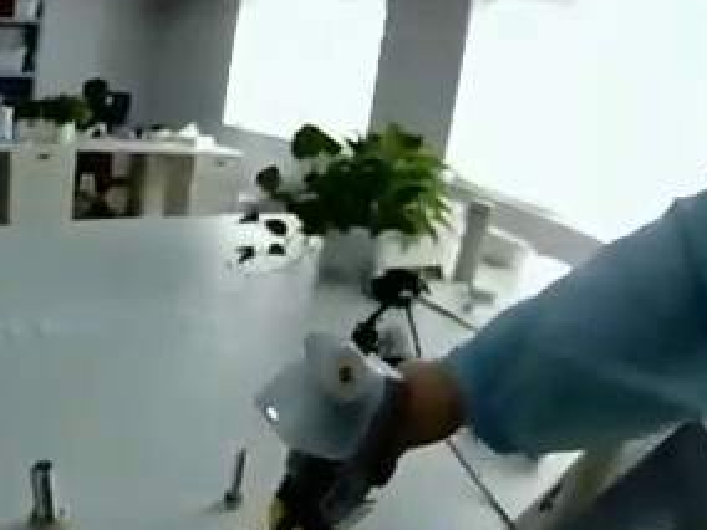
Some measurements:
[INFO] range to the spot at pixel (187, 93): 193.1 in
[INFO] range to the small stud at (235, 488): 17.6 in
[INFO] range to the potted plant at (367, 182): 44.0 in
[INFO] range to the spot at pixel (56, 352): 23.9 in
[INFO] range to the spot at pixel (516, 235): 106.1 in
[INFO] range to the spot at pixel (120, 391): 22.2 in
